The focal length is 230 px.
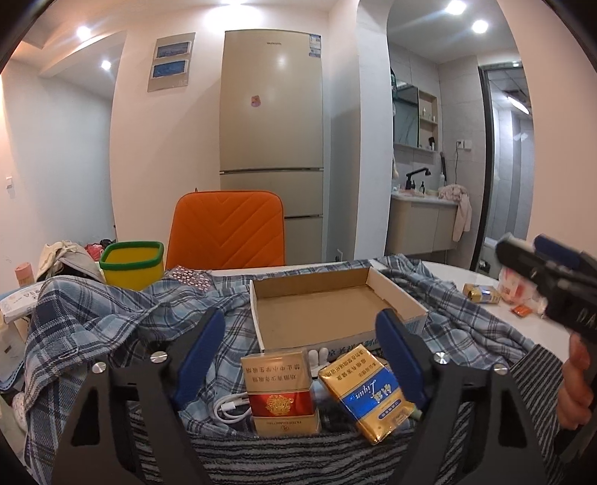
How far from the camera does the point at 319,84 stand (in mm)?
1014

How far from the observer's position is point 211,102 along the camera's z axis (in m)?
1.32

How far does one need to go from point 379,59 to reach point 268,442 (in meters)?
1.74

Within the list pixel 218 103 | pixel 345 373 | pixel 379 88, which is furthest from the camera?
pixel 218 103

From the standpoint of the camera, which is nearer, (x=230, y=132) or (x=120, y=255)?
(x=120, y=255)

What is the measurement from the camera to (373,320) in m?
0.35

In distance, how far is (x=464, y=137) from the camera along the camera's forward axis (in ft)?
5.15

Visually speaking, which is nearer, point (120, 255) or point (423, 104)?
point (120, 255)

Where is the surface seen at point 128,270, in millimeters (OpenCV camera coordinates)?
(-313, 49, 340)

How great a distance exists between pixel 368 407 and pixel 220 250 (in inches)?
22.06

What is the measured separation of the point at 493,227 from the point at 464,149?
5.273 feet

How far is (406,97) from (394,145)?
0.51m

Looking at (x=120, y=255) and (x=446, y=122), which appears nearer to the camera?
(x=120, y=255)

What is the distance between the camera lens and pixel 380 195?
136.7 cm

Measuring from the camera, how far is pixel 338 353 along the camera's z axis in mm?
263

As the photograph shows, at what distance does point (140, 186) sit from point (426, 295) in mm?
1780

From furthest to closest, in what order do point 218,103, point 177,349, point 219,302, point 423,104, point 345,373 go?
point 423,104
point 218,103
point 219,302
point 345,373
point 177,349

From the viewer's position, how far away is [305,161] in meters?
1.12

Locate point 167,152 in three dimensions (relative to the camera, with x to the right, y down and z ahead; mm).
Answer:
(-923, -641, 1352)

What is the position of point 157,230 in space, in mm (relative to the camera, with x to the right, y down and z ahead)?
(-1053, -97, 1491)

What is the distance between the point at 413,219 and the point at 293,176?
912 mm

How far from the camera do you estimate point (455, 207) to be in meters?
1.55

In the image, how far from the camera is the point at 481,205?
5.007 feet
